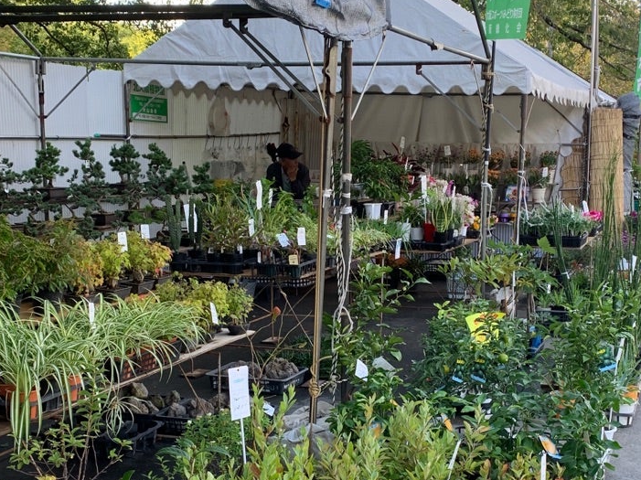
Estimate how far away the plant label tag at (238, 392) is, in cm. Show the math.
Edge pixels: (238, 366), (241, 421)
Real span ≈ 17.3 cm
Span in the image = sqrt((241 - 238)^2 + (421 - 366)^2) = 55 px
Focal length ≈ 920 px
Distance from the camera = focal length * real span / span in the image = 920 * 17.3 / 55 = 289.4 cm
